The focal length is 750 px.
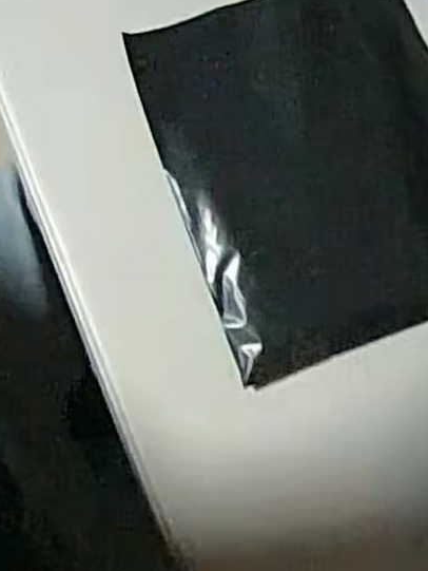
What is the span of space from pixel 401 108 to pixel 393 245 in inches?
3.61

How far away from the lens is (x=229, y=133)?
1.568 ft

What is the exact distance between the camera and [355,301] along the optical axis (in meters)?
0.46

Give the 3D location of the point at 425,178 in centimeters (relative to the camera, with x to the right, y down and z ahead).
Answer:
(13.5, -7.0, 47.7)

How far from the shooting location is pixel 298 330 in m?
0.45

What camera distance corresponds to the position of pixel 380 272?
1.529ft

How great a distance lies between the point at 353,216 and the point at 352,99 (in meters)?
0.08

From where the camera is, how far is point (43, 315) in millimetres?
615

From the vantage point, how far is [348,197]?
477mm

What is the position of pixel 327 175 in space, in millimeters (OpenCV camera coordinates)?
(73, -72, 478)

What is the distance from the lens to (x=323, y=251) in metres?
0.47

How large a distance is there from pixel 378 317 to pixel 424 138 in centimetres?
12.2

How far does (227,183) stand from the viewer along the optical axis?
0.47 meters

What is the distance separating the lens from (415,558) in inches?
18.83

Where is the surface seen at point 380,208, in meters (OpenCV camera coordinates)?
(0.106, -0.050, 0.476)
